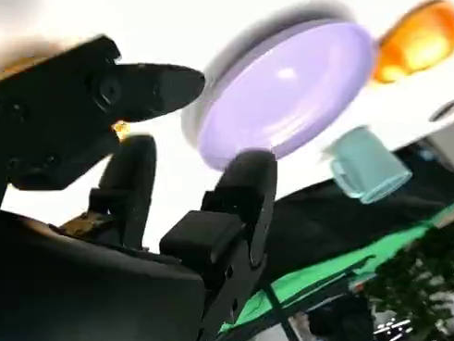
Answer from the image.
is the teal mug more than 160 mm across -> Nope.
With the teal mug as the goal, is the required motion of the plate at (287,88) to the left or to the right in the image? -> Right.
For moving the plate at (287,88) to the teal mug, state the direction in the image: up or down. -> Down.
